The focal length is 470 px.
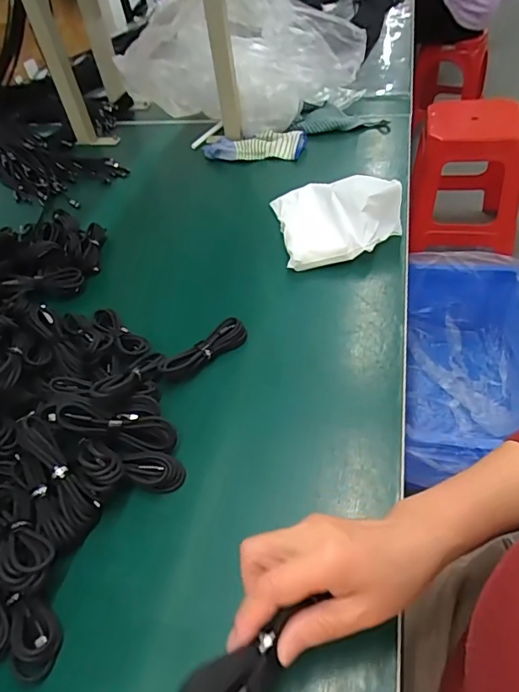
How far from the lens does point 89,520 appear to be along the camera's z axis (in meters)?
0.425

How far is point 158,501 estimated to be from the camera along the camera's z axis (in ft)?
1.476

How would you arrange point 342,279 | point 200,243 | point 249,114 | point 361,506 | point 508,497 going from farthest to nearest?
1. point 249,114
2. point 200,243
3. point 342,279
4. point 361,506
5. point 508,497

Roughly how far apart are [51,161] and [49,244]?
34.5cm

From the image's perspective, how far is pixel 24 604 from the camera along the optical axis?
38.3 cm

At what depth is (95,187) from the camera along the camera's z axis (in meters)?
0.866

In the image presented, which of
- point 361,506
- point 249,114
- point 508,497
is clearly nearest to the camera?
point 508,497

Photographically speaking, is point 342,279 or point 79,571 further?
point 342,279

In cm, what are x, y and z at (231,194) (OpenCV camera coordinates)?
(-4.8, -26.2, 80.4)

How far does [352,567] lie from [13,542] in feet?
0.904

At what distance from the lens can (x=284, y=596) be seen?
28.2 cm

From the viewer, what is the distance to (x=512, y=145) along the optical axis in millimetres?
1600

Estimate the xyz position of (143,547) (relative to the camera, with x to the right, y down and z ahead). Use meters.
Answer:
(-0.101, 0.176, 0.422)

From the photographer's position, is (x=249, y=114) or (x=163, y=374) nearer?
(x=163, y=374)

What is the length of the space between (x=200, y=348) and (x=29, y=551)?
249 millimetres

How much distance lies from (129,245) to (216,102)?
34.1 cm

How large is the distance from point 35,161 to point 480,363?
4.244ft

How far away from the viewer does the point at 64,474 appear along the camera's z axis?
42.9cm

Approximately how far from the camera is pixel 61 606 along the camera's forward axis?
39.2cm

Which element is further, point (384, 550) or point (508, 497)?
point (508, 497)

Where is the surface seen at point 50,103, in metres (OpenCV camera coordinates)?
(-0.461, -0.539, 1.033)

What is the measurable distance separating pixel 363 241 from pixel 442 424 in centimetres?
84.6

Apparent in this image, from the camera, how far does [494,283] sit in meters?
1.438
